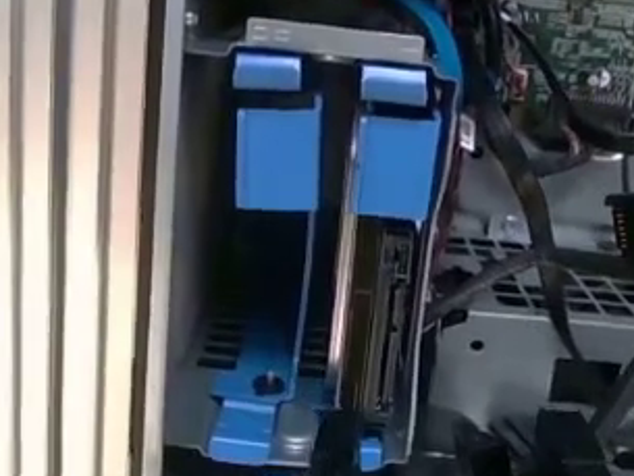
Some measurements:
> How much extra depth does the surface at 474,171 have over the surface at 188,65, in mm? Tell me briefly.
Roughly 155 mm farther from the camera.
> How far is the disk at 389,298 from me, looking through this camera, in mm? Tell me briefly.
Somewhere near 227 mm.
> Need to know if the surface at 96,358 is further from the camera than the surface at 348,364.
yes
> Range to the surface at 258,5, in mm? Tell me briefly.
Depth: 236 mm.
